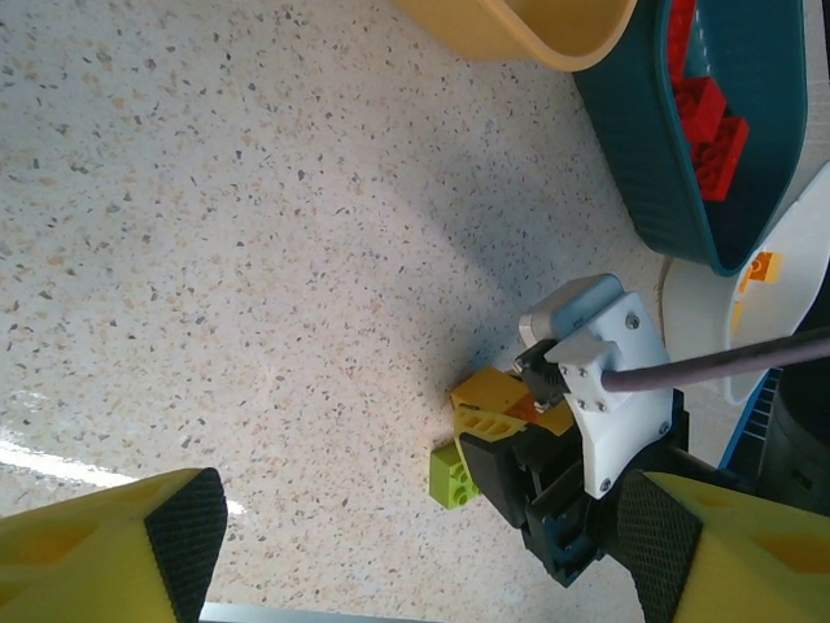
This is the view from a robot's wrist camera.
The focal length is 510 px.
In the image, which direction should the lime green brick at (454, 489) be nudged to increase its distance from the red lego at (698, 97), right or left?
left
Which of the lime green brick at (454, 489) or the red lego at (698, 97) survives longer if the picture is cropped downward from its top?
the lime green brick
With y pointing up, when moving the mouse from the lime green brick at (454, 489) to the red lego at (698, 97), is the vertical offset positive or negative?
positive
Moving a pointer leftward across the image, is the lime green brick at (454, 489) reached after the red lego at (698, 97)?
yes
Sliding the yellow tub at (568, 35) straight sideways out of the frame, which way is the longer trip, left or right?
left
